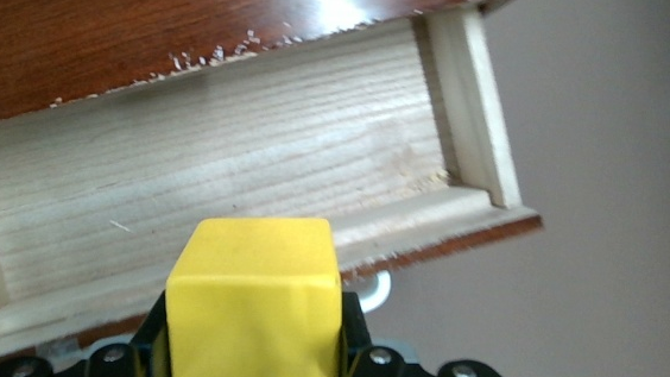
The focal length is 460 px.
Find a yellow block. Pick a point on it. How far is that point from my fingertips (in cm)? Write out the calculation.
Where the fingertips would meet: at (262, 316), depth ≈ 16.4 cm
Yellow block: at (254, 320), depth ≈ 12.9 cm
Forward = object depth − fingertip depth = 12.9 − 16.4 = -3.5 cm
Right of the fingertips ≈ 0.0 cm
Down from the fingertips ≈ -1.2 cm
Distance = √(forward² + right² + down²) = √((-3.5)² + 0.0² + (-1.2)²) = 3.7 cm
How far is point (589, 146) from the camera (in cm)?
44.5
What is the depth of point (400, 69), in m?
0.308
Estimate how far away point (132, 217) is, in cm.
29.5
